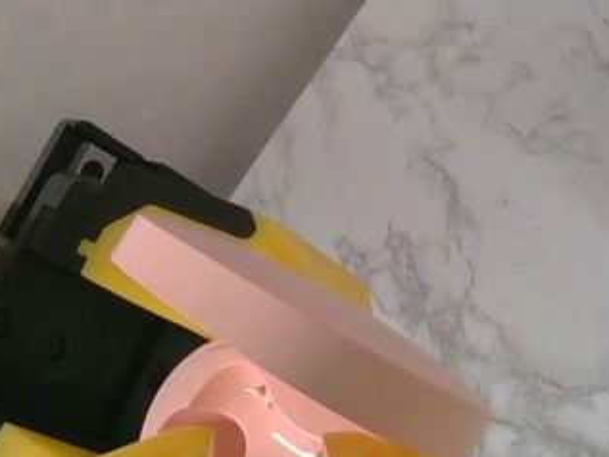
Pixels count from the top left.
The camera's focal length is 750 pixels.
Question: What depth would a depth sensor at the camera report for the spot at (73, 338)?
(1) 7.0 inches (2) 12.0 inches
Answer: 1

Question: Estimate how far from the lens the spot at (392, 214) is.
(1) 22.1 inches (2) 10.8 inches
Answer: 1

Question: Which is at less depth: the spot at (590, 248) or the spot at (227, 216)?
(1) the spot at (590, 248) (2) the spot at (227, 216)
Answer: 2

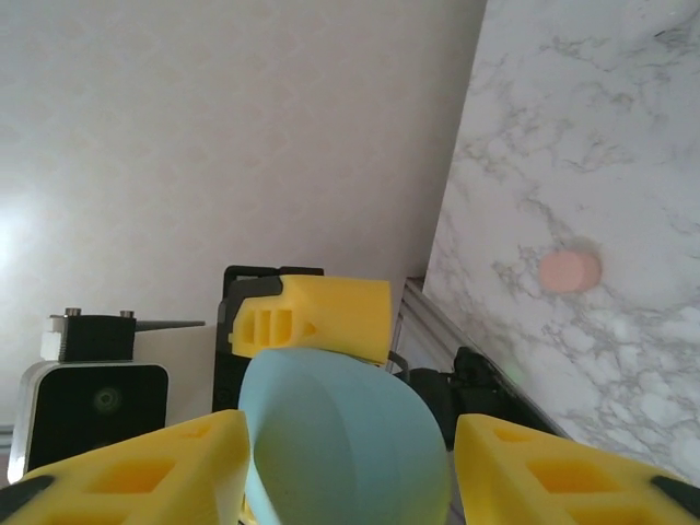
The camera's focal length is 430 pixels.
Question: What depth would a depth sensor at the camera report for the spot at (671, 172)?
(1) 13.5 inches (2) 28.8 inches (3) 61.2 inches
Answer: 1

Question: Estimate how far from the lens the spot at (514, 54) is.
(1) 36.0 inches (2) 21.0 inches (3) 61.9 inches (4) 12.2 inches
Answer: 2

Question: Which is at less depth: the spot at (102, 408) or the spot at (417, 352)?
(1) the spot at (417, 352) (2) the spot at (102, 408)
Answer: 2

